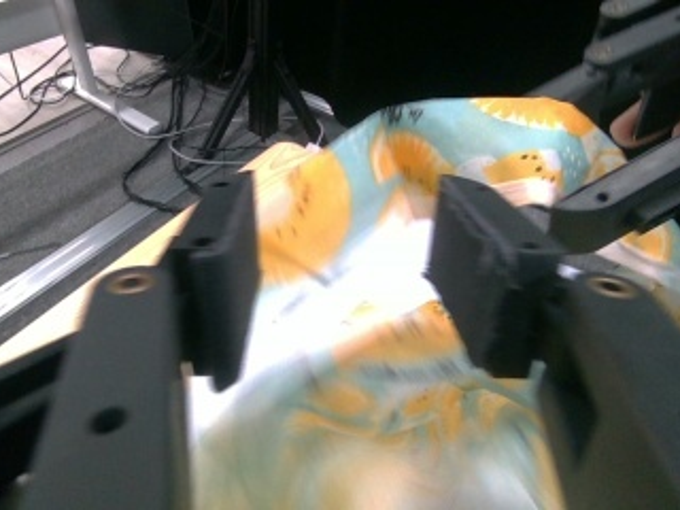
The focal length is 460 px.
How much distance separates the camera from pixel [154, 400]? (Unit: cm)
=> ~5.5 centimeters
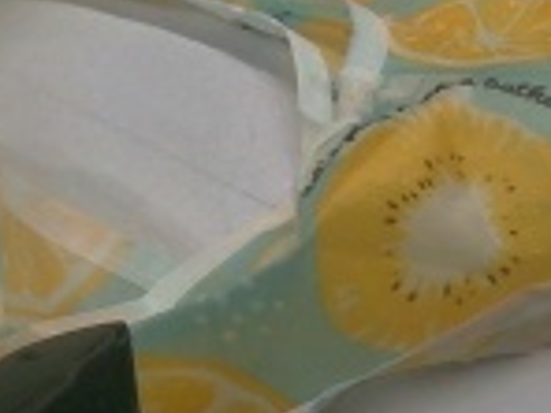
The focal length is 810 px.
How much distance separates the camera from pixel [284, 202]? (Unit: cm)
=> ~18.3 centimeters
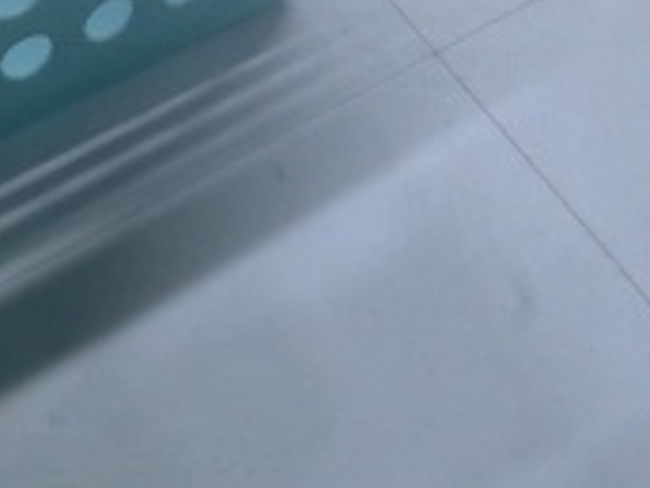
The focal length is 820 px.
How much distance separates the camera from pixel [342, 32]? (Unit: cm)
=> ~16.6 centimeters
